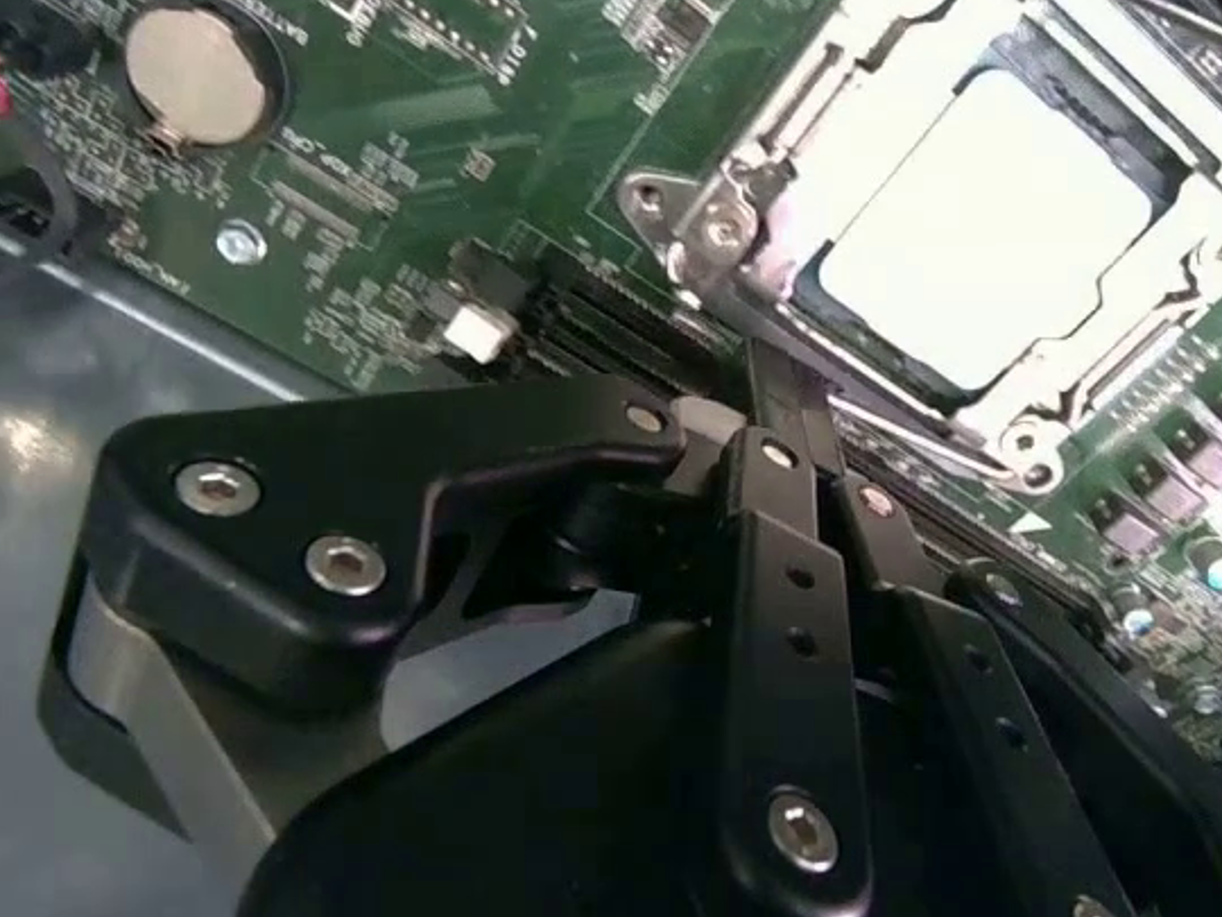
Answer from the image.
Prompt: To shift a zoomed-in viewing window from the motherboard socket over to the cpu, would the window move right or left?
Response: right

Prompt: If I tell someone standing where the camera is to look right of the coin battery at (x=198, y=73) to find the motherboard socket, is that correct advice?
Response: yes

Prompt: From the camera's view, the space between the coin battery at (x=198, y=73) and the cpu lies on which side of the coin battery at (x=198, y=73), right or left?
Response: right

